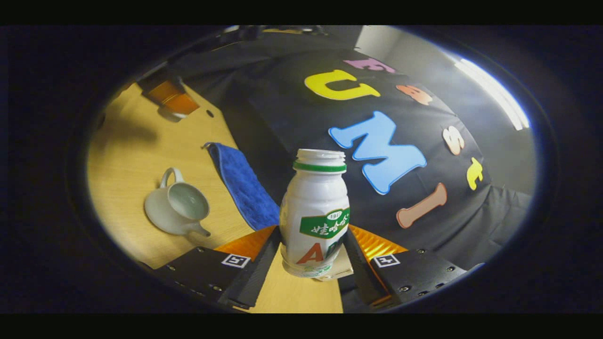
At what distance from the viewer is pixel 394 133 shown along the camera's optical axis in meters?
0.481

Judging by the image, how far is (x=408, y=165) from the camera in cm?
47.9

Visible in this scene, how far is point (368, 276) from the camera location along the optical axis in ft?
0.192

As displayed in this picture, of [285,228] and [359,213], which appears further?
[359,213]

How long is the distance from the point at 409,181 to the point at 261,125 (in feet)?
2.248

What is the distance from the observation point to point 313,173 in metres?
0.099

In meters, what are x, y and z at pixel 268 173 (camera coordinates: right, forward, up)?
(-0.124, 0.521, 0.029)

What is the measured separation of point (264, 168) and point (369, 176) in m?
0.395

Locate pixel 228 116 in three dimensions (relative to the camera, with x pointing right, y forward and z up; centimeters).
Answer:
(-36.4, 55.9, 36.4)

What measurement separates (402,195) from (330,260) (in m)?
0.541

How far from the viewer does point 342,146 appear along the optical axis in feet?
1.670

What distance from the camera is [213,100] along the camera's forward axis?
0.501 m

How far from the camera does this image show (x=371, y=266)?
0.065m

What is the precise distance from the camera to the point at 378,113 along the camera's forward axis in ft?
1.537

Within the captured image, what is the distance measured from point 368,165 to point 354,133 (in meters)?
0.153

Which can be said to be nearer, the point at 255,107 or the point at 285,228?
the point at 285,228

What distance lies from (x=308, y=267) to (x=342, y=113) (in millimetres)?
583

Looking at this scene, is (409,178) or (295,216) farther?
(409,178)

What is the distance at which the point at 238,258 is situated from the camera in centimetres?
7.0

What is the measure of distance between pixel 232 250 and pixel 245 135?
1.815 ft

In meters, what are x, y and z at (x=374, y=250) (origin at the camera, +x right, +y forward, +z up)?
(0.056, 0.085, -0.061)
